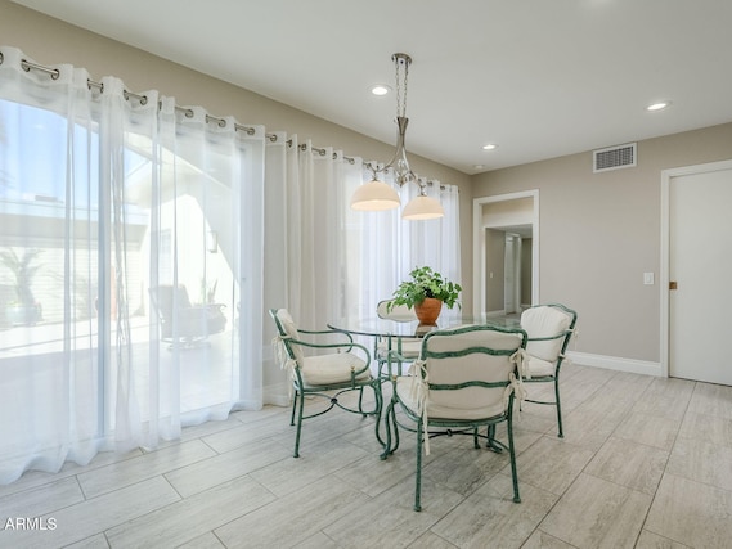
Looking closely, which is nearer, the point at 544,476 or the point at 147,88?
the point at 544,476

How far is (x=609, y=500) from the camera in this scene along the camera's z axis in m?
1.82

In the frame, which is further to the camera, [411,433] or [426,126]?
[426,126]

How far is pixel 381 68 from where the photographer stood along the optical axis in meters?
2.70

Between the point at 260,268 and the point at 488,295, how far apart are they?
4774 mm

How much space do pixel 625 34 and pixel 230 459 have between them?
142 inches

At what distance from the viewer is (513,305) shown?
8.06m

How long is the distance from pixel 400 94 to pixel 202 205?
6.05ft

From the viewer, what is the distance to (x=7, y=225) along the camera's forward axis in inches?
80.7

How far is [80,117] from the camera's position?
224cm

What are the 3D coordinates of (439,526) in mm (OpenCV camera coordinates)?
(332, 1136, 1655)

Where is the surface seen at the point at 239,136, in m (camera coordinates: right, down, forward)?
(-1.02, -1.12, 3.03)

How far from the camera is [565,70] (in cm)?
268

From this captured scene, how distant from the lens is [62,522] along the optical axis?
5.72ft

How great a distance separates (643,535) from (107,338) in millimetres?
3030

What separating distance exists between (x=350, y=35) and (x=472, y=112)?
5.10 ft

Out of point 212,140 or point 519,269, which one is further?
point 519,269

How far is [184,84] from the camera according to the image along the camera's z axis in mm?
2756

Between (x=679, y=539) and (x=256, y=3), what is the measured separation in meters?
3.35

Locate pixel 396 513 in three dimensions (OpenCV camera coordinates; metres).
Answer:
(0.15, 1.14, 1.75)

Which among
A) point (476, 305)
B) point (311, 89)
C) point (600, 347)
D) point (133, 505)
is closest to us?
point (133, 505)

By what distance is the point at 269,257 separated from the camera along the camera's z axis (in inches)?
125

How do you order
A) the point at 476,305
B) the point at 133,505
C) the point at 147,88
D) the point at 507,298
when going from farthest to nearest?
the point at 507,298 → the point at 476,305 → the point at 147,88 → the point at 133,505
